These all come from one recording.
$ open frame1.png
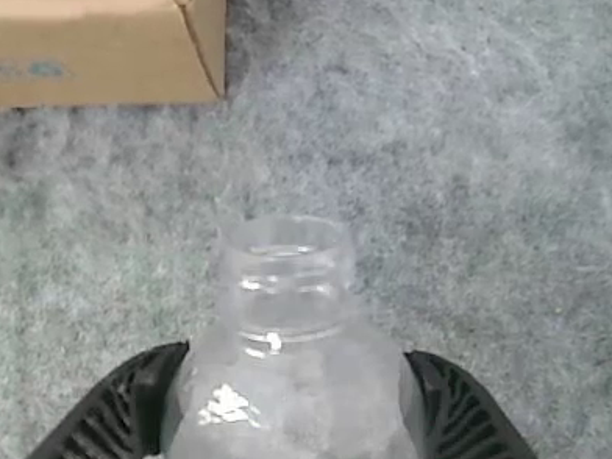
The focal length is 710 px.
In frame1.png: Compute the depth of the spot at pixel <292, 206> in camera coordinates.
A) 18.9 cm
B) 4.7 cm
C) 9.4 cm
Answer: A
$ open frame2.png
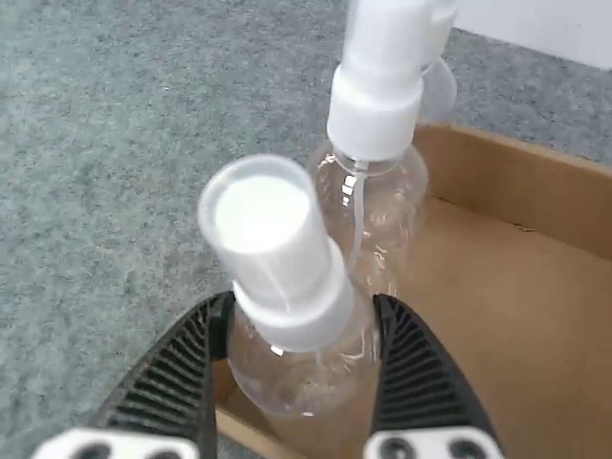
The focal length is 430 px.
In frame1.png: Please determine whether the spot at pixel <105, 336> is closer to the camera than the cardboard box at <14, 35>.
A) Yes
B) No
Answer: B
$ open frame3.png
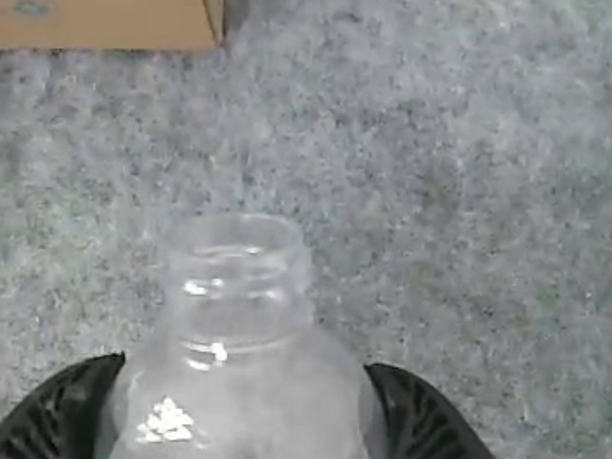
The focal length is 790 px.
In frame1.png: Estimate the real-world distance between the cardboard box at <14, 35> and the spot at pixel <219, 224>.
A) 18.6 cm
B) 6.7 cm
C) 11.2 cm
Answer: B
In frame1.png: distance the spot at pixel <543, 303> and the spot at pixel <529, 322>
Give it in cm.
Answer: 0.6 cm.
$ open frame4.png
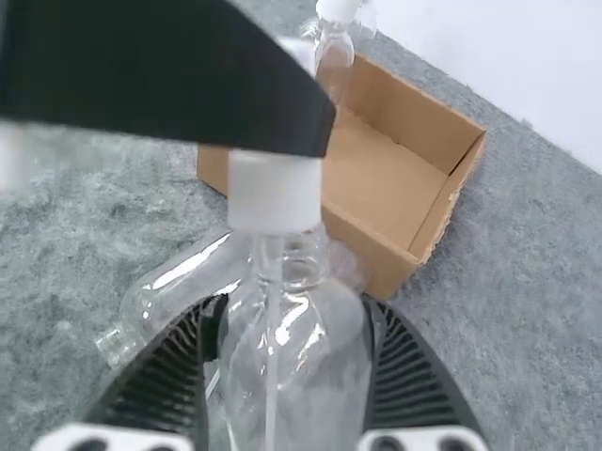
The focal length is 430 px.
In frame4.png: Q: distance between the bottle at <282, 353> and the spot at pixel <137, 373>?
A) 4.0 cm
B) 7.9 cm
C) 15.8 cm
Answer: A
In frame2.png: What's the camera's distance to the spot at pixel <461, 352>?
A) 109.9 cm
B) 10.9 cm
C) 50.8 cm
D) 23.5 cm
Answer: D
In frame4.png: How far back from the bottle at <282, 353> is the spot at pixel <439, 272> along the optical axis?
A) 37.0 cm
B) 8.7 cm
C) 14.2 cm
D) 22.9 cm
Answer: D
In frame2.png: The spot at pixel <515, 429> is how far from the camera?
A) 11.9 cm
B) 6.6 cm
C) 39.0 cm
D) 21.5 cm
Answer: D
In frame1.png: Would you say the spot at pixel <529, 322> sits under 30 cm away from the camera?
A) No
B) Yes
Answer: B
